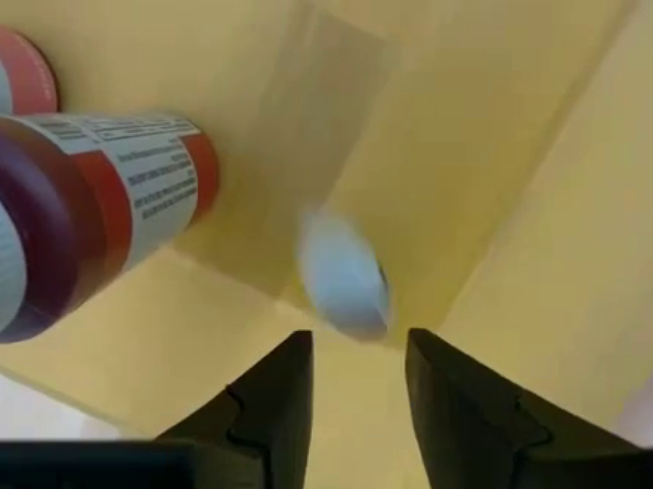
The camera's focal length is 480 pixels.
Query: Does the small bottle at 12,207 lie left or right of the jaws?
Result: left
